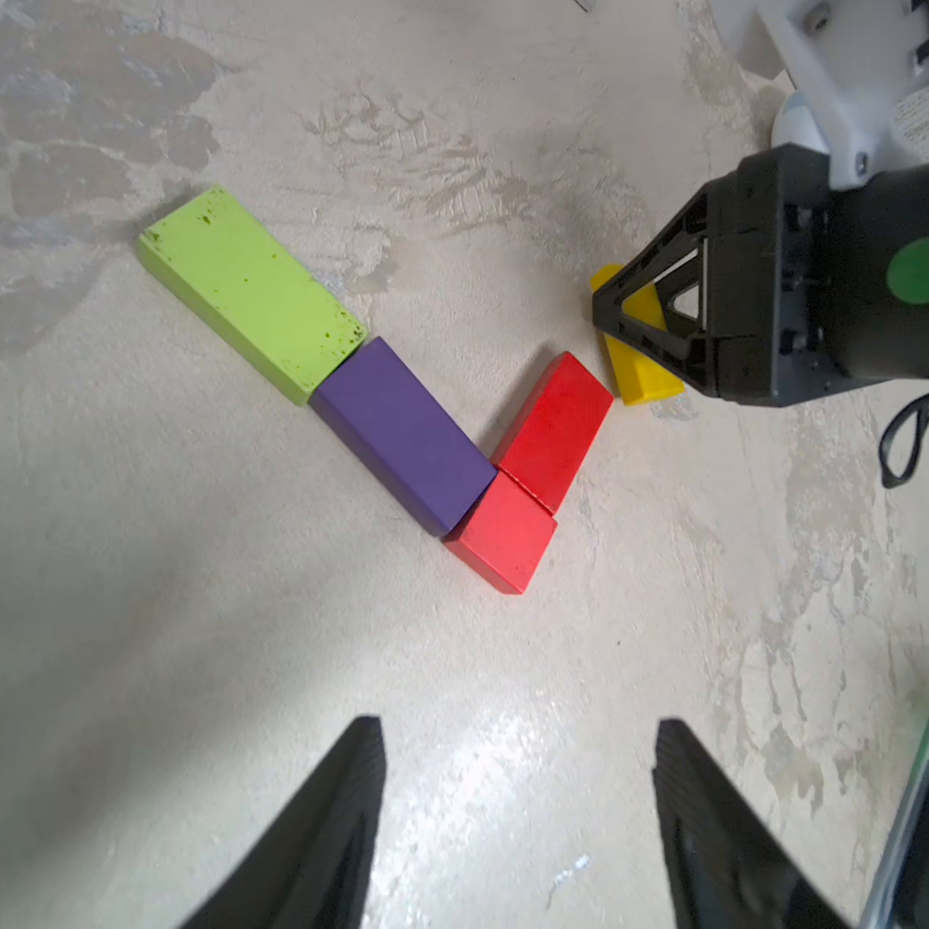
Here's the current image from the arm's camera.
Of the longer red block @ (x=555, y=430) and the lime green block @ (x=248, y=289), the shallower in depth is the lime green block.
The small red square block @ (x=503, y=536) measures 30 mm across.
The small red square block @ (x=503, y=536) has a depth from the camera of 183 mm.
The width across the purple block @ (x=402, y=436) works out to 31 mm.
